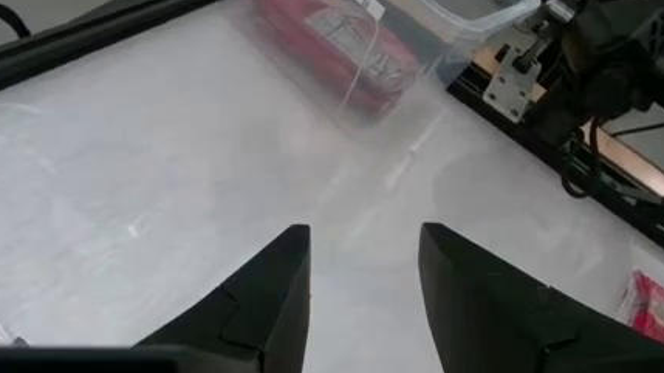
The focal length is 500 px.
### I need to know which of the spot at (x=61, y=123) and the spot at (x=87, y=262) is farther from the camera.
The spot at (x=61, y=123) is deeper.

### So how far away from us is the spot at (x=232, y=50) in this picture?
It's roughly 45.7 centimetres from the lens.

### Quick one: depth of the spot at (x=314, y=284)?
It's 34.1 centimetres away.

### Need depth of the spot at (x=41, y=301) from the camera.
Approximately 26.0 centimetres.

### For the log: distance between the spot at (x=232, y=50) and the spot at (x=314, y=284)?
That's roughly 23.8 centimetres.

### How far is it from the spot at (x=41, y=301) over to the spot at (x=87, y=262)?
3.1 centimetres or so.

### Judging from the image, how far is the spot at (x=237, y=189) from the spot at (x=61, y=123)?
Close to 12.7 centimetres.

